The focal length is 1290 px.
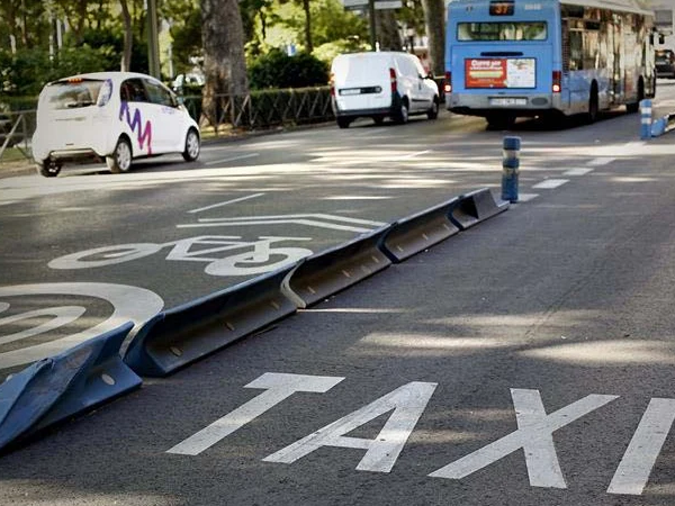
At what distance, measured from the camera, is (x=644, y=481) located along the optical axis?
5.38 metres

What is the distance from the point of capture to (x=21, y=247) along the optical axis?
1312 centimetres

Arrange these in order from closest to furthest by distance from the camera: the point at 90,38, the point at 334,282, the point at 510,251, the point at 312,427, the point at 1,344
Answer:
the point at 312,427 → the point at 1,344 → the point at 334,282 → the point at 510,251 → the point at 90,38

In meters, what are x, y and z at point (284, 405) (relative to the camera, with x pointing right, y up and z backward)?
(-0.28, -0.80, -6.76)

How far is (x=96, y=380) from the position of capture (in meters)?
6.88

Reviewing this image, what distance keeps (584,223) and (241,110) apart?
848 inches

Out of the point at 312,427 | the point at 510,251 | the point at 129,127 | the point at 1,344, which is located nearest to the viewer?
the point at 312,427

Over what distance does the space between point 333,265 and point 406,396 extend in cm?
338

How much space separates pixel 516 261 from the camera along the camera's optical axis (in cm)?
1130

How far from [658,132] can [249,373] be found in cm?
2077

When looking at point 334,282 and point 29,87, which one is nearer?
point 334,282

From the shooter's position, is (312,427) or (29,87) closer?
(312,427)

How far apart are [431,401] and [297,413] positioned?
2.32ft

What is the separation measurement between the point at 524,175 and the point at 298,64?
947 inches

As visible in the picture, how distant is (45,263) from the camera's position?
1193 cm

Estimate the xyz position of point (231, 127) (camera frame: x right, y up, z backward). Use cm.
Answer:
(-279, 330, -3411)

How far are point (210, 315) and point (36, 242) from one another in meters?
5.81

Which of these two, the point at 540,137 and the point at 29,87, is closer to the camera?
the point at 540,137

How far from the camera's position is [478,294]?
981 centimetres

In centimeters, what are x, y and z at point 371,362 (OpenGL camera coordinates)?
(20, -65, -765)

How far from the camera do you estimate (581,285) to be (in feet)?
32.8

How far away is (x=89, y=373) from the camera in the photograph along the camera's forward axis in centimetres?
681

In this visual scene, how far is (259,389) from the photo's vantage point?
711cm
